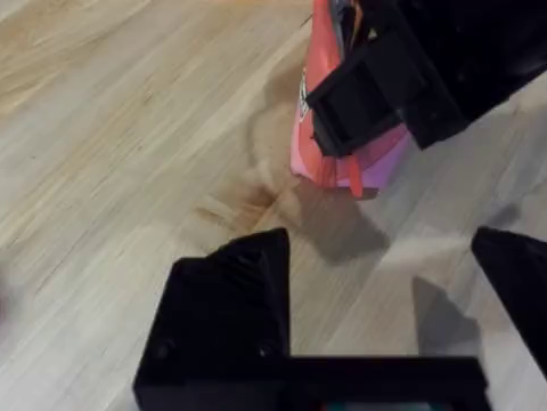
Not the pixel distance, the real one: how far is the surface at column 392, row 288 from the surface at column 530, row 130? 195 mm
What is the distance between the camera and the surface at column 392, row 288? 294 mm
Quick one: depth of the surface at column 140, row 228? 313 mm
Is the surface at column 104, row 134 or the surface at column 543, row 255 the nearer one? the surface at column 543, row 255
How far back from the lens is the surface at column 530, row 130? 354 mm
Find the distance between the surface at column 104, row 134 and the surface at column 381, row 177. 228 mm
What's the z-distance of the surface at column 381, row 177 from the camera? 316 mm
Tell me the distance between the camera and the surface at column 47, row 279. 297 mm
